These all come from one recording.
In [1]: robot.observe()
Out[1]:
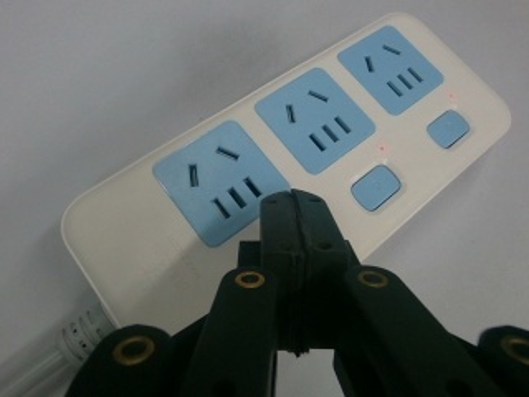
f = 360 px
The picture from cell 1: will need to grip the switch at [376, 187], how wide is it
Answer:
1.1 cm
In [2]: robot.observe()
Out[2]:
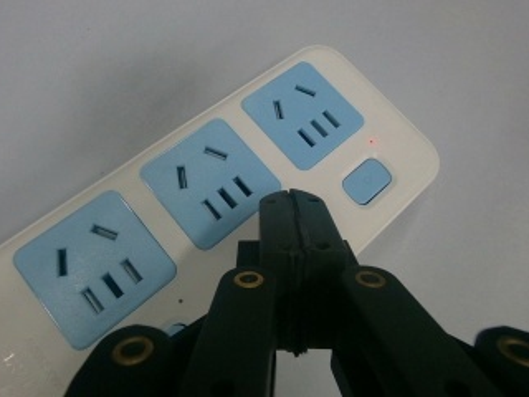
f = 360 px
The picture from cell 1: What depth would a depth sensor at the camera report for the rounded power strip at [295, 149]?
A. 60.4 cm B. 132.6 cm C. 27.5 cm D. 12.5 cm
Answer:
D
